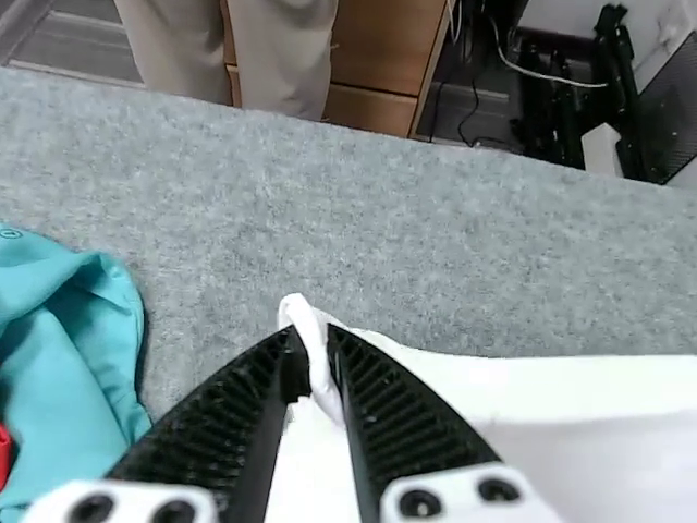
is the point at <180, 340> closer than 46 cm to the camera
yes
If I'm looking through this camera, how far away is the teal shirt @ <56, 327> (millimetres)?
247 mm
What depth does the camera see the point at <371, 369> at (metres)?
0.112 m
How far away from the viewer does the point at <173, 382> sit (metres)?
0.269 m
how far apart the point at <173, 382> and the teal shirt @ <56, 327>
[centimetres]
6.5 cm
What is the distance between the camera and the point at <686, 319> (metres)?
0.310 m
